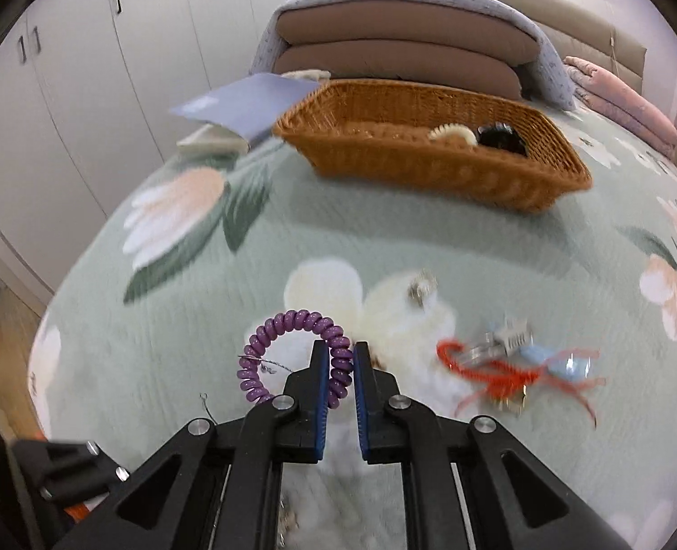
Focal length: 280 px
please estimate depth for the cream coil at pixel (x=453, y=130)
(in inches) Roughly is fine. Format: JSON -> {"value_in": 9}
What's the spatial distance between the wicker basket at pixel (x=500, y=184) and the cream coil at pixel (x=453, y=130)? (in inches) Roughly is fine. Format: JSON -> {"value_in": 3}
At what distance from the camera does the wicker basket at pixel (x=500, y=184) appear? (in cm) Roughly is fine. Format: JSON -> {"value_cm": 19}
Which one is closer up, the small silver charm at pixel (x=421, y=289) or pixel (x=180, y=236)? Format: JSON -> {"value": "small silver charm at pixel (x=421, y=289)"}
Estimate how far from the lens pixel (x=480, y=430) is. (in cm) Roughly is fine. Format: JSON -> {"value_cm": 6}
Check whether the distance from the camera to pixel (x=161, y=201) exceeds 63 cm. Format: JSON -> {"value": false}
